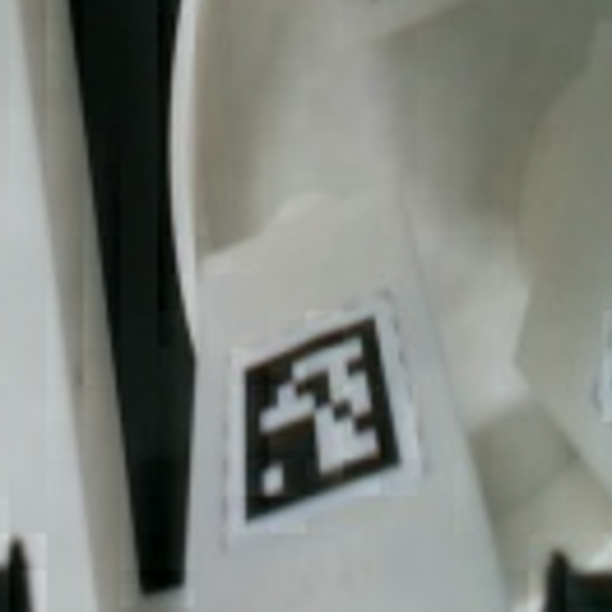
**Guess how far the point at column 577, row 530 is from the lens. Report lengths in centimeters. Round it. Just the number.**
14

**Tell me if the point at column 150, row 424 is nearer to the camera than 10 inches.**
yes

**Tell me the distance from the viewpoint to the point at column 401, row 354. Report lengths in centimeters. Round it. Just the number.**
10

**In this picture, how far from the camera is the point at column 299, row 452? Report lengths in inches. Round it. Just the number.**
4

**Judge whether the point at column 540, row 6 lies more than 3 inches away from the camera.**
yes

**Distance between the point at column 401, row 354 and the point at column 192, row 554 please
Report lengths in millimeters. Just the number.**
32

